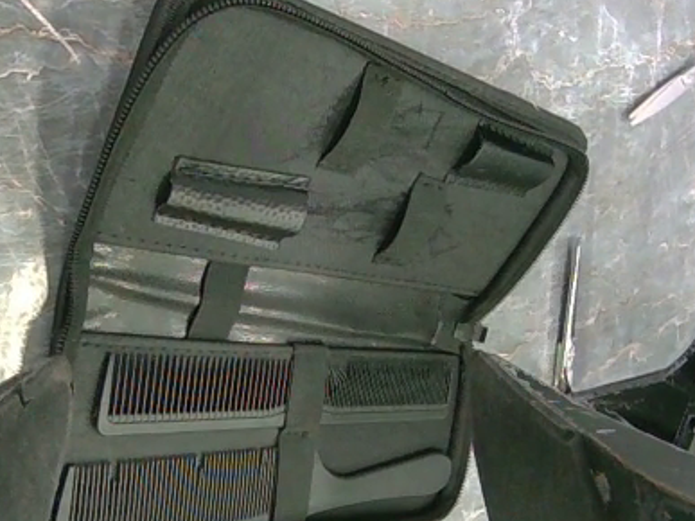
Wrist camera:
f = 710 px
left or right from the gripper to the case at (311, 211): Right
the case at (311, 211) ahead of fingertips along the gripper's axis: 10.8 cm
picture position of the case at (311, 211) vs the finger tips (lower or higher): Higher
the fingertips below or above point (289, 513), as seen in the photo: Above
